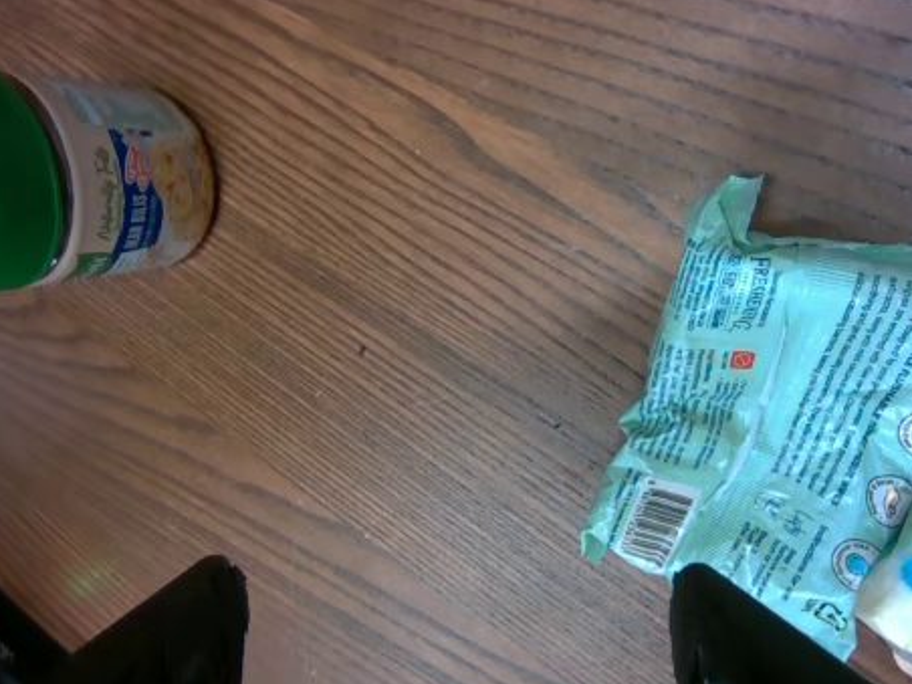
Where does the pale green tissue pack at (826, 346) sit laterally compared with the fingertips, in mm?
Something like 78 mm right.
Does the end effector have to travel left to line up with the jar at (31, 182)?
Yes
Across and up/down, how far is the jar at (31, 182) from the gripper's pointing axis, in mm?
You'd move 124 mm left and 40 mm up.
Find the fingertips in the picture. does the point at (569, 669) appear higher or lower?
The point at (569, 669) is lower in the picture.
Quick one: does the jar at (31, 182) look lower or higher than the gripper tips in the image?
In the image, the jar at (31, 182) appears higher than the gripper tips.
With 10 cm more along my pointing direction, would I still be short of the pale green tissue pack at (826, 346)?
No
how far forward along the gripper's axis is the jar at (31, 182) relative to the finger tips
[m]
About 0.112 m along the axis.
